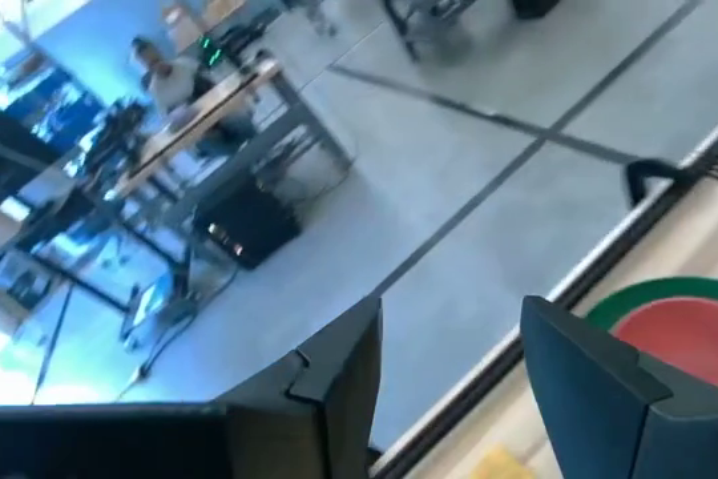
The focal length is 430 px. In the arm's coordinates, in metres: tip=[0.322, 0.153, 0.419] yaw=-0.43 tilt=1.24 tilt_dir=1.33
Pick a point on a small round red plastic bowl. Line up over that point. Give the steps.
Small round red plastic bowl: pixel (697, 333)
Where the gripper would land: below the image
Offset right in the image ≈ 0.110 m
Offset up in the image ≈ 0.192 m
Image right, in the arm's axes = (cos(yaw), sin(yaw)) = (cos(-0.43), sin(-0.43)) = (0.909, -0.417)
Image up, in the arm's axes = (-sin(yaw), cos(yaw)) = (0.417, 0.909)
Move = offset right × image right + offset up × image up = 0.110 × (0.909, -0.417) + 0.192 × (0.417, 0.909) = (0.180, 0.129) m
Target = tip + move = (0.322, 0.153) + (0.180, 0.129) = (0.502, 0.282) m
Distance to move = √(0.180² + 0.129²) = 0.221 m
Lined up to begin with (within 0.02 m)? 0.221 ≥ 0.02, so no
